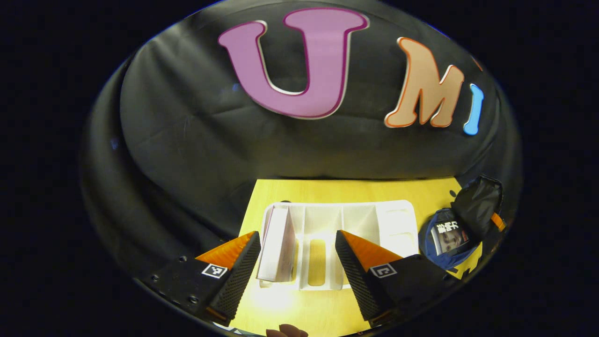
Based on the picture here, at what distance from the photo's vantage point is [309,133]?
340mm

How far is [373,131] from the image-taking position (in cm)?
32.8

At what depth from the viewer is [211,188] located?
452mm

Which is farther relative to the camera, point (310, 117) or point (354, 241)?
point (310, 117)

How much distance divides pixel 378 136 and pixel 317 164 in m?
0.19

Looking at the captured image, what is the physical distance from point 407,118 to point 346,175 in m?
0.28

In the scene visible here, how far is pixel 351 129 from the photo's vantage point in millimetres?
327

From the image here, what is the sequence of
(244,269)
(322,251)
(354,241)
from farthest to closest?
(322,251) > (354,241) > (244,269)

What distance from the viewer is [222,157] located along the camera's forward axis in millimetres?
394

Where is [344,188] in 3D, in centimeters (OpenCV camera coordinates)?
(16.5, 7.5, 52.0)

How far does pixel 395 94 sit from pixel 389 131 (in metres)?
0.12

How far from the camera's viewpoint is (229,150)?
1.235 feet

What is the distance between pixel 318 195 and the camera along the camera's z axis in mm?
497

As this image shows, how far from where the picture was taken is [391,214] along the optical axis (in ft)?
0.88

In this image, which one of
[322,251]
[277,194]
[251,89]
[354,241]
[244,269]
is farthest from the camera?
[277,194]

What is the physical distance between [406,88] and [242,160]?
0.48m

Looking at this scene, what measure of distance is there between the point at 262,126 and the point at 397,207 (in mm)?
375

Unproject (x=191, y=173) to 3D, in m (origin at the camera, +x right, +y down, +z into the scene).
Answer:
(-0.335, 0.011, 0.379)

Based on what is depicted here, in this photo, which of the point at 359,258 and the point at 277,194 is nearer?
the point at 359,258

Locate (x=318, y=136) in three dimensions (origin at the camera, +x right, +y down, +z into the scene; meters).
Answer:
(0.046, -0.091, 0.348)

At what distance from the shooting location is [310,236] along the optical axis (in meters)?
0.38

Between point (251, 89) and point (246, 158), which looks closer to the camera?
point (251, 89)

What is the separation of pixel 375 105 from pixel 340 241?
304 millimetres
